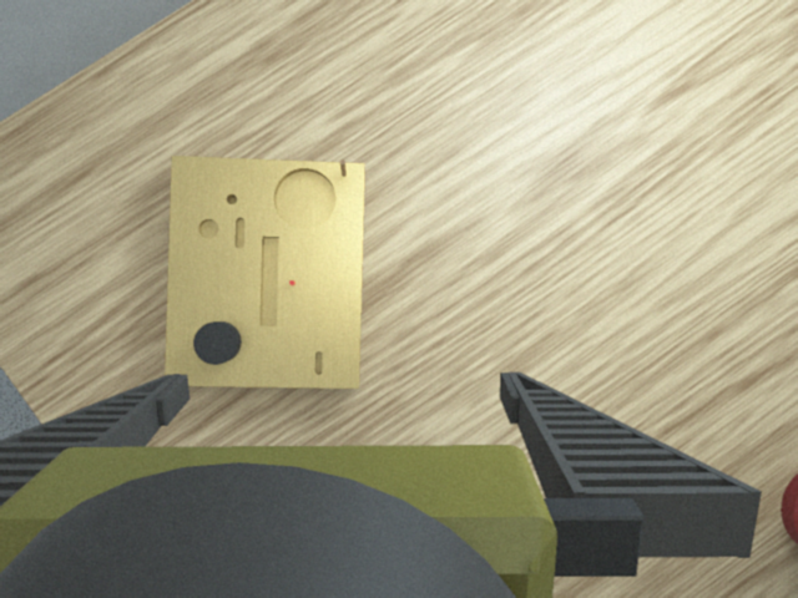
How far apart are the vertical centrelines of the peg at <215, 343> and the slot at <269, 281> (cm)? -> 6.8 centimeters
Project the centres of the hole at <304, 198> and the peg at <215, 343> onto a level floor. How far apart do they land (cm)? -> 14.7 centimeters
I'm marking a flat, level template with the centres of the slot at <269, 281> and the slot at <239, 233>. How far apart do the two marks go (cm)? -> 5.0 centimeters
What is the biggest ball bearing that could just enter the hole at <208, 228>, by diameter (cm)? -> 1.7 centimeters
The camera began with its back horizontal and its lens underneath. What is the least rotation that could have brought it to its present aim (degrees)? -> 4°
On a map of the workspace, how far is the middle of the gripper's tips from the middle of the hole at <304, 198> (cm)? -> 12.8 centimeters
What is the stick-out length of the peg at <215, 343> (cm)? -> 1.7 centimeters
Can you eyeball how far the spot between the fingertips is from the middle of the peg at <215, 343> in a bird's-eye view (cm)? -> 11.9 centimeters
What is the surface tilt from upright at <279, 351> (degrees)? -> 90°
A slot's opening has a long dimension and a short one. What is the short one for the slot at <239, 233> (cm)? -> 0.8 centimeters
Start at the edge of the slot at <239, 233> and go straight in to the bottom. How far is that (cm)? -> 0.8 centimeters
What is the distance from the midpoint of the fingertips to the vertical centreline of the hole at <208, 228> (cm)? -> 15.8 centimeters
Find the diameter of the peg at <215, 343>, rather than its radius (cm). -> 3.7 centimeters
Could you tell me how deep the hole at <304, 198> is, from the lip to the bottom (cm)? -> 1.2 centimeters
